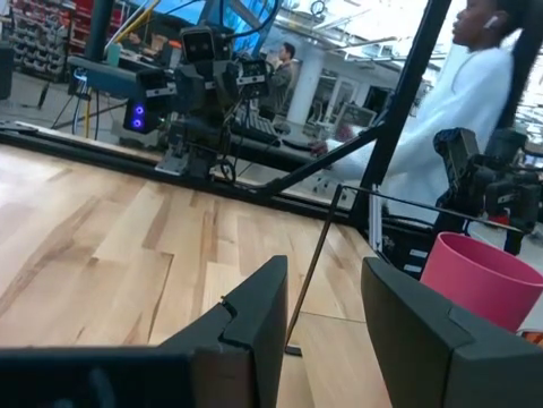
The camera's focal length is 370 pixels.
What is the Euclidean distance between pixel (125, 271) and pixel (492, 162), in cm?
They're about 88.6 centimeters apart.

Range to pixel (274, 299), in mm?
The camera is 77 millimeters from pixel (274, 299).

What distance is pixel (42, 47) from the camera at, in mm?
It's about 4464 millimeters away.

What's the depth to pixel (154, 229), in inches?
22.6 inches from the camera.

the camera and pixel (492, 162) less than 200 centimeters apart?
Yep

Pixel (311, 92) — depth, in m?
The depth is 5.219 meters.

